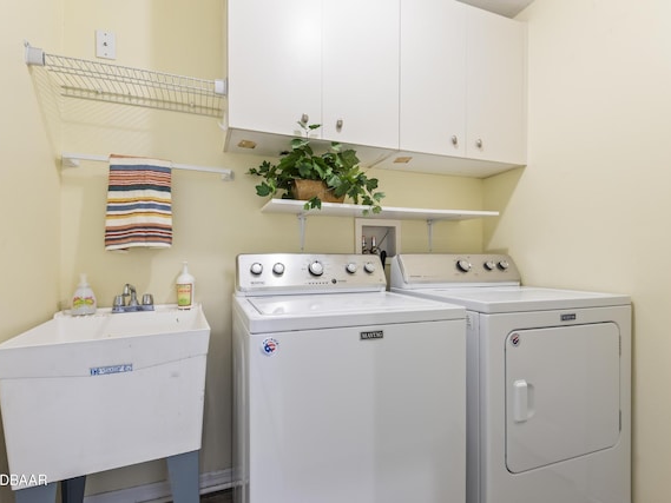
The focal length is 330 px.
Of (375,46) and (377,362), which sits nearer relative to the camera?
(377,362)

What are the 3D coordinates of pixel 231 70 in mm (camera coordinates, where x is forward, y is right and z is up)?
(1338, -421, 734)

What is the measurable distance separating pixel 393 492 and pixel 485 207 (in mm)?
1785

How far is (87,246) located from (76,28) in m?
0.96

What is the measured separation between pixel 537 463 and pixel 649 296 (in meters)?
0.82

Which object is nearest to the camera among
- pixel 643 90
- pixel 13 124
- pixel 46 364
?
pixel 46 364

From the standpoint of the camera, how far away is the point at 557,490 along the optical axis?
130 cm

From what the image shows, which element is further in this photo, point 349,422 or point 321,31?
point 321,31

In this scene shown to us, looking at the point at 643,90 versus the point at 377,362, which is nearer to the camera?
the point at 377,362

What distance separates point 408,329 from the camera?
3.63ft

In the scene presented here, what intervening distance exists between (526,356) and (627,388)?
59 cm

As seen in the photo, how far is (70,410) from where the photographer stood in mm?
874

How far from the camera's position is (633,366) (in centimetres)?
145

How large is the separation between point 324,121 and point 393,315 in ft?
3.00

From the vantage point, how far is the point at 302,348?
99 centimetres

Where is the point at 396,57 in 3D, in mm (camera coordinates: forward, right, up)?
(1609, 293, 936)

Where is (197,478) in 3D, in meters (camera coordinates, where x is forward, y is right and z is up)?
(1.04, -0.43, -0.71)

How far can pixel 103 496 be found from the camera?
57.1 inches

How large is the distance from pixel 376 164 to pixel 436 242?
0.65m

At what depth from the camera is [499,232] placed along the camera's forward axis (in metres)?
2.13

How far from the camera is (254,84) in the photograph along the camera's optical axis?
1.37 m

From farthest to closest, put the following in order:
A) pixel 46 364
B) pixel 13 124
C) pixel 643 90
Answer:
pixel 643 90, pixel 13 124, pixel 46 364

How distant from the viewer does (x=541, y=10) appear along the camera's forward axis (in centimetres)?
182
